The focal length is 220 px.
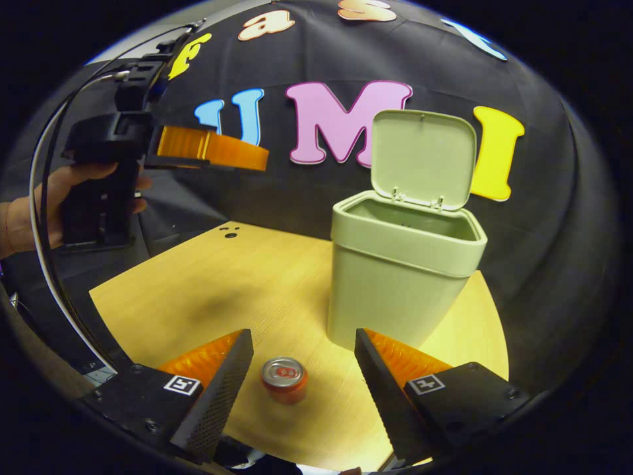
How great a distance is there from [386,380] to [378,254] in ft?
0.587

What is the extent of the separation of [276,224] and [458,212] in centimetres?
65.1

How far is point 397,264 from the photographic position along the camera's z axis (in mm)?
233

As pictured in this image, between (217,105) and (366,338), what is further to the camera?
(217,105)

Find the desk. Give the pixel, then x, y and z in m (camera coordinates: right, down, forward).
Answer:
(211, 289), at (-0.271, 0.153, 0.482)

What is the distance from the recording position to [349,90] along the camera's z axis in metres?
0.427

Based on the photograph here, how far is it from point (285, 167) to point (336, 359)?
23.97 inches

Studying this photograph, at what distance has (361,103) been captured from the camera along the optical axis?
1.443ft

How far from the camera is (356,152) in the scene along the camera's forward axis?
1.740 ft

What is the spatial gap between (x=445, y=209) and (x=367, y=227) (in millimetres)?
212

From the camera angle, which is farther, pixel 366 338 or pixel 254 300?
pixel 254 300

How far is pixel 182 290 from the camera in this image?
0.461m

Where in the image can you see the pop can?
(284, 379)

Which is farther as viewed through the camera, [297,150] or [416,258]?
[297,150]

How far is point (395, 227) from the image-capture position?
8.64 inches

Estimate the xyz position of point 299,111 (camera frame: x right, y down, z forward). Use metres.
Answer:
(-0.042, -0.413, 0.508)

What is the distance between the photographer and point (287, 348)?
1.112 feet

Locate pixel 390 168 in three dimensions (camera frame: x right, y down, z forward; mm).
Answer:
(142, -150, 369)

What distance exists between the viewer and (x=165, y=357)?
0.260 metres
